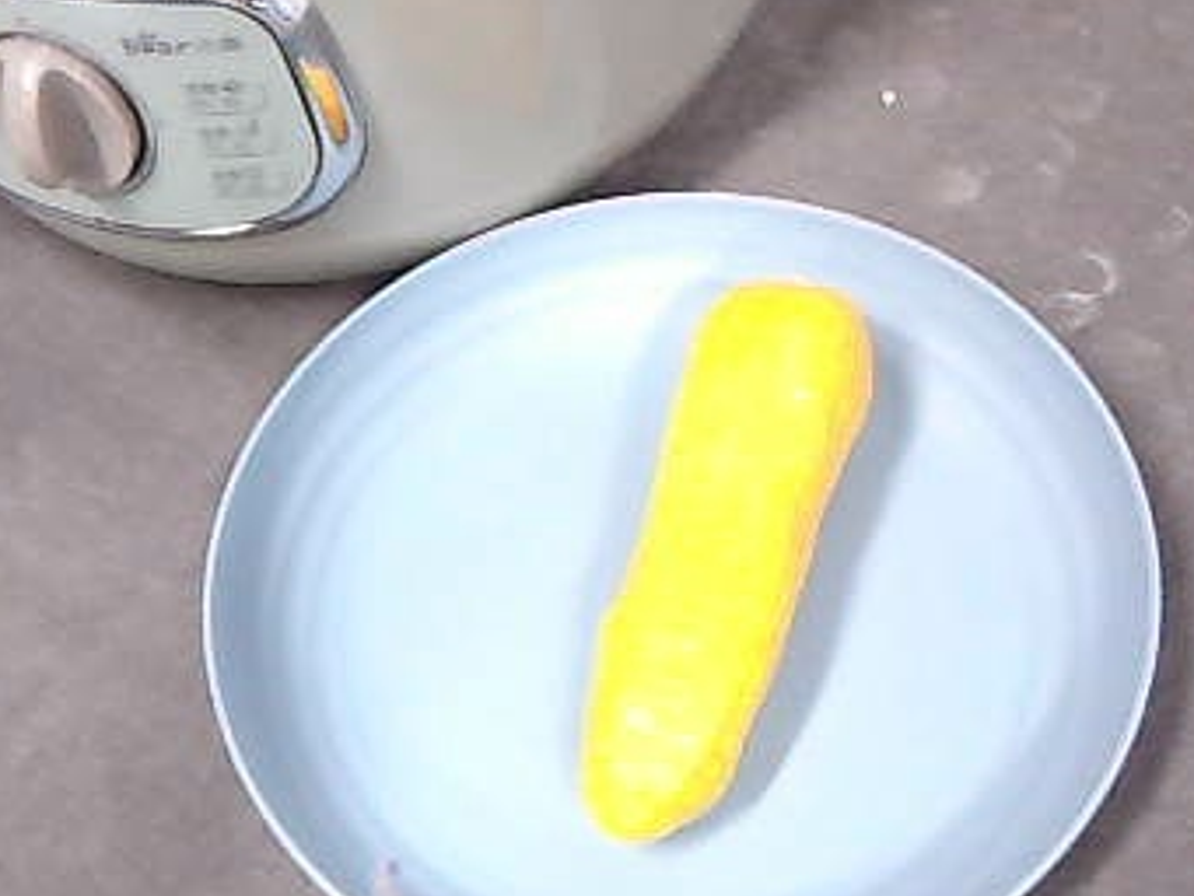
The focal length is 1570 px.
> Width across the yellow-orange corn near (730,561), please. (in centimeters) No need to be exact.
4 cm.
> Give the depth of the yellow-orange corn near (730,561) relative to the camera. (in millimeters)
328 mm.
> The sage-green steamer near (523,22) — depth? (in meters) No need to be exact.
0.34 m.
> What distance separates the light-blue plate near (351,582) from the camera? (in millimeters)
370 mm.
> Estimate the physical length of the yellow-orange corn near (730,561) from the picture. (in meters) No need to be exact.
0.13 m.
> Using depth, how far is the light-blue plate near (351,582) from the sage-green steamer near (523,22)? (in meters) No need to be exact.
0.13 m.
